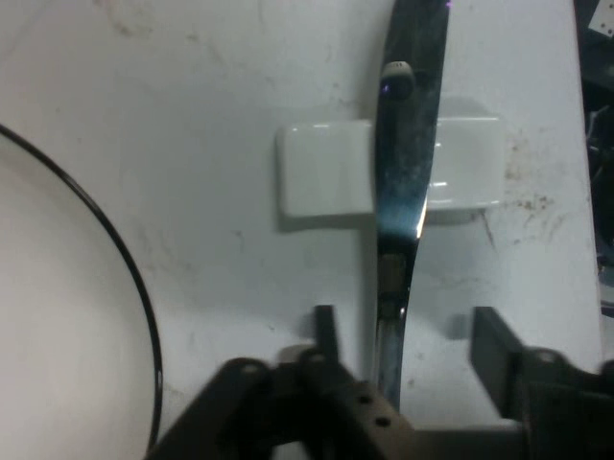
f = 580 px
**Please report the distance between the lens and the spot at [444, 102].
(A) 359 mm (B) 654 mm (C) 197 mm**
C

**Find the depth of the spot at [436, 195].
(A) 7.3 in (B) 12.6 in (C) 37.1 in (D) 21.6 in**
A

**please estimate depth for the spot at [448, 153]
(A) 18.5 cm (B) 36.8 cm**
A

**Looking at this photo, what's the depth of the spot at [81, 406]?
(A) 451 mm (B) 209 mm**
B

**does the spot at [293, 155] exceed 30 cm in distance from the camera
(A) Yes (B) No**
B

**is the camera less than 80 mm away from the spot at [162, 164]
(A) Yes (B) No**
B

